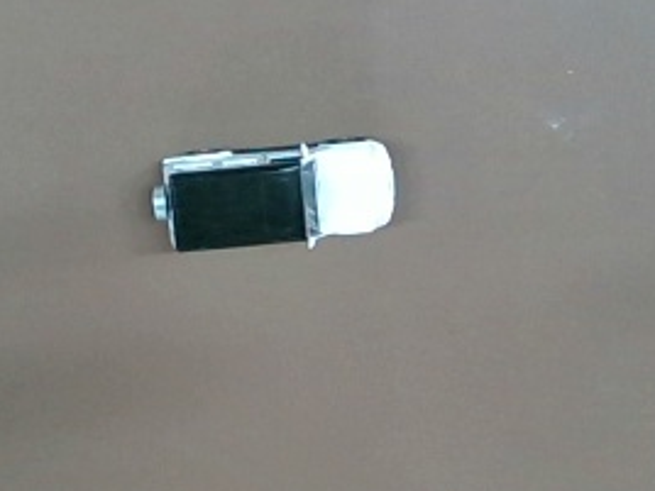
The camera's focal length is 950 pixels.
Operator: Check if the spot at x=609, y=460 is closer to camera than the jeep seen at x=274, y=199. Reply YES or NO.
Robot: NO
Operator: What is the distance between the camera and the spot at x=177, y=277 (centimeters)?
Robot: Around 55.3 cm
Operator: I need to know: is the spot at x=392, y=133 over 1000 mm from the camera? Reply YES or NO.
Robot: NO
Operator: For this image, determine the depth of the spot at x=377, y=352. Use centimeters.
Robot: Around 57.3 cm
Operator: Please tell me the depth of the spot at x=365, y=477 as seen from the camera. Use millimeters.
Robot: Around 590 mm
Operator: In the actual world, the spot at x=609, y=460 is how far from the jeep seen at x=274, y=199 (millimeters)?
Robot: Around 272 mm
